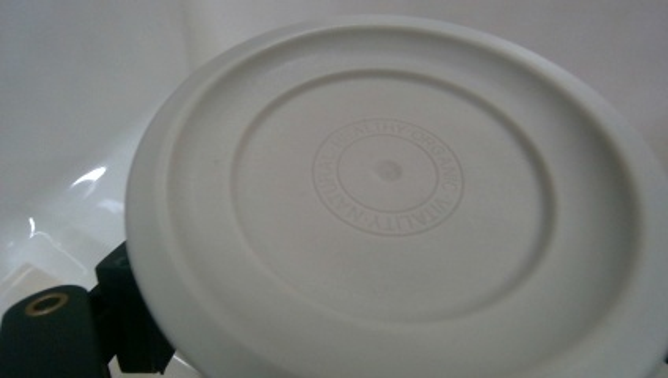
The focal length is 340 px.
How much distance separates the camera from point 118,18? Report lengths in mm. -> 144
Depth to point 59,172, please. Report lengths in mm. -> 145
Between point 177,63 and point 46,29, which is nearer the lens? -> point 46,29
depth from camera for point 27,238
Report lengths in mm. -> 139
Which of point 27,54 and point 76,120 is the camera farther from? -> point 76,120
